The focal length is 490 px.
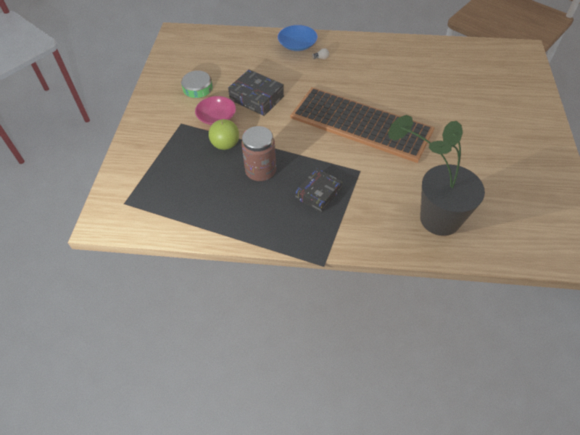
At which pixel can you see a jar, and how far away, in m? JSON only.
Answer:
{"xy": [259, 153], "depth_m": 1.117}

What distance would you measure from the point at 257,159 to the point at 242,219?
0.467ft

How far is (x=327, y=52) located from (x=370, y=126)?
12.59 inches

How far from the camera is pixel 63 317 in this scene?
1912 millimetres

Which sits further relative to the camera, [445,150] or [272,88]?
[272,88]

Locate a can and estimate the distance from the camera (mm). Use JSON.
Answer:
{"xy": [196, 84], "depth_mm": 1362}

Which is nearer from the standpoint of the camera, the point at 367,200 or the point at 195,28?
the point at 367,200

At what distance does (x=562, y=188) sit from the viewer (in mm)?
1175

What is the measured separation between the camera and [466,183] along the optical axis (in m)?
1.04

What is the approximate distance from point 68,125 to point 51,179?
36.2 cm

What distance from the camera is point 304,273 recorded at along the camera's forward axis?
6.596 ft

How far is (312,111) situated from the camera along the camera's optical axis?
51.91 inches

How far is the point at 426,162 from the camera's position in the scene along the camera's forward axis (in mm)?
1230

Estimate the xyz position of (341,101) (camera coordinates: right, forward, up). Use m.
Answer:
(0.139, 1.341, 0.317)

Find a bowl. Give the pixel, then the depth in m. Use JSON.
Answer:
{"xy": [214, 109], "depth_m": 1.346}

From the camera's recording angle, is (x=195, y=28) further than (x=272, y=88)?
Yes

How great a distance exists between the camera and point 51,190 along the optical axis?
2.29 meters

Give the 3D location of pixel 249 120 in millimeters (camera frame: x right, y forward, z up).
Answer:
(-110, 1325, 261)

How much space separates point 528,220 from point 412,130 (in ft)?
1.18

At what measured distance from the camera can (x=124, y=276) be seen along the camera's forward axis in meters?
2.01
